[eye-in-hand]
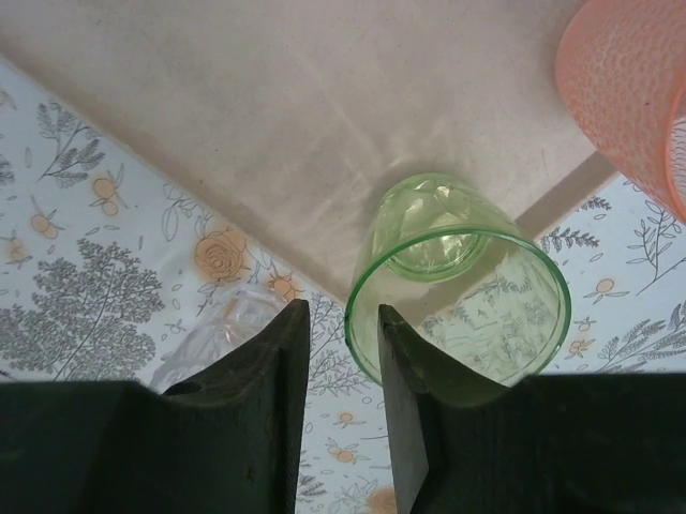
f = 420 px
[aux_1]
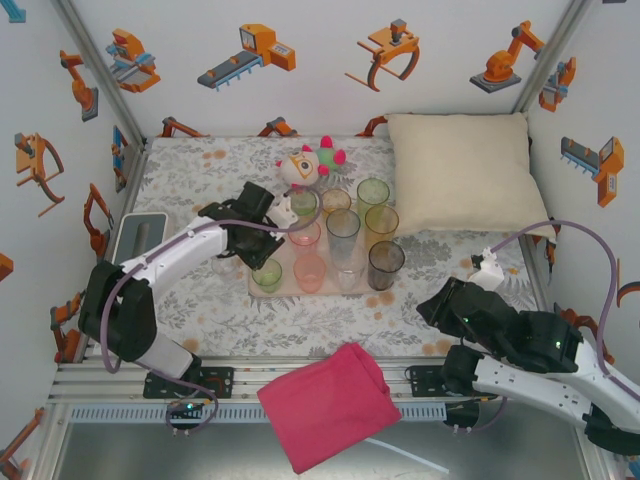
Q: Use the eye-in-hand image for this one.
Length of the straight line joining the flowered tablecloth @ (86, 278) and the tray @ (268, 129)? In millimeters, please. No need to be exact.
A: Close to 147 mm.
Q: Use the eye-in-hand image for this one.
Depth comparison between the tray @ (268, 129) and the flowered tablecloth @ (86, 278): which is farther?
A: It would be the flowered tablecloth.
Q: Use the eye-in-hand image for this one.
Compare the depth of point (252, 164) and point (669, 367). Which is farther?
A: Point (669, 367) is further away.
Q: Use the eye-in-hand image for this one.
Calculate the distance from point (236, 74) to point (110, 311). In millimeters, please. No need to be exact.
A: It comes to 165 mm.
